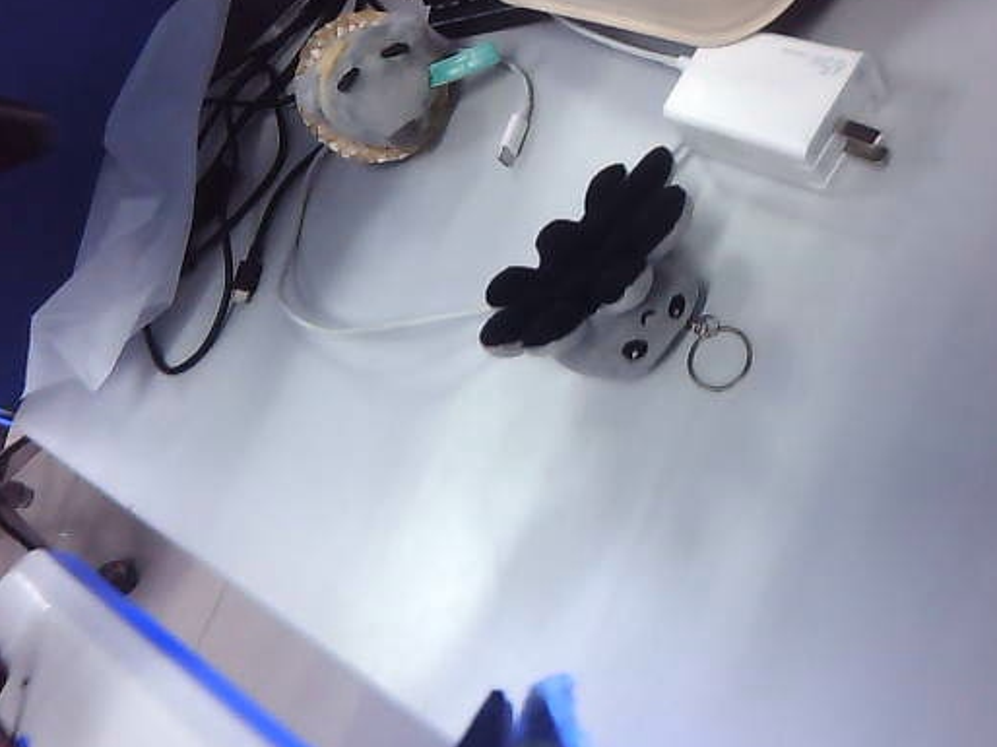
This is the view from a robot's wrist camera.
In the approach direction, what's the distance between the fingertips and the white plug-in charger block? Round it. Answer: 26 centimetres.
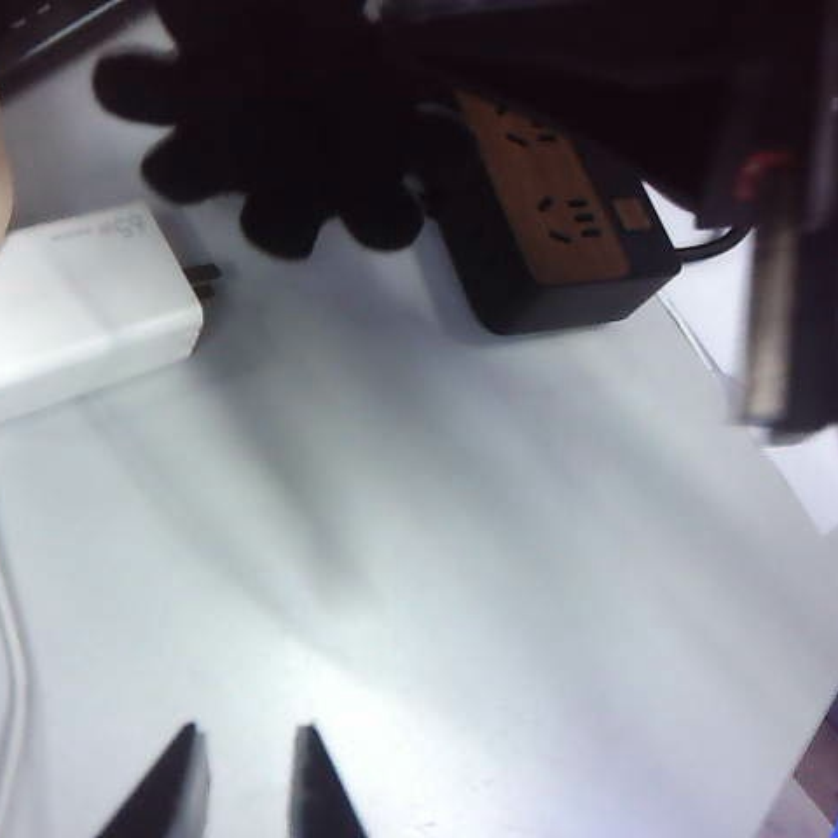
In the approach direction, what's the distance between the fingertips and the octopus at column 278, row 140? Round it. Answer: 15 centimetres.
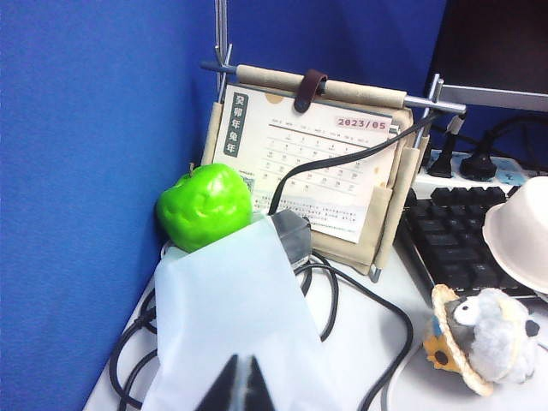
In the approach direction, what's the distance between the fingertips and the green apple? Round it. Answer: 21 centimetres.
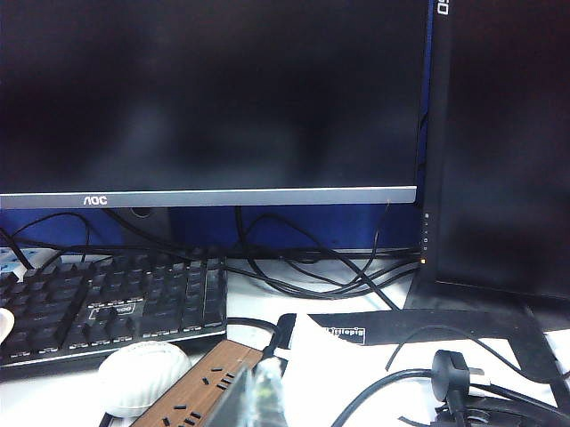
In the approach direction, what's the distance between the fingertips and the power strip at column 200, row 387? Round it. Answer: 13 centimetres.
